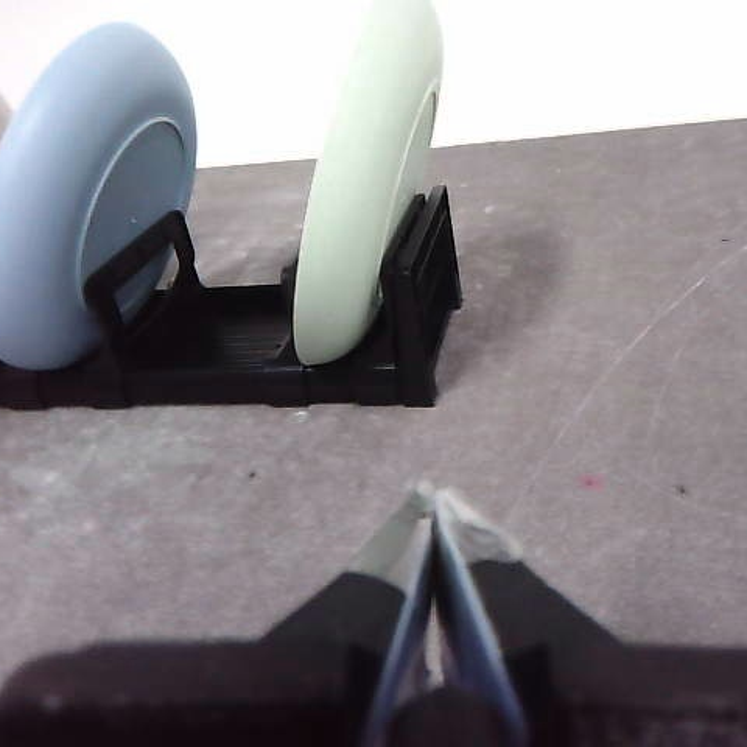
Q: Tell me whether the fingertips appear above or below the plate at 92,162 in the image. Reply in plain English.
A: In the image, the fingertips are below the plate at 92,162.
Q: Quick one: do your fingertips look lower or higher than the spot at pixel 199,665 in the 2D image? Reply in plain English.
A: In the 2D image, the fingertips appear higher than the spot at pixel 199,665.
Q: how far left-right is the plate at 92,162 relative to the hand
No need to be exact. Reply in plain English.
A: 16 centimetres to the left to line up with the plate at 92,162.
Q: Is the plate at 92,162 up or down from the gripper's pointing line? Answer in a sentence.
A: To aim directly at the plate at 92,162, the end effector must shift, in its own frame, up.
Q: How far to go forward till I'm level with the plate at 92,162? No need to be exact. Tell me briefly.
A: 23 centimetres ahead.
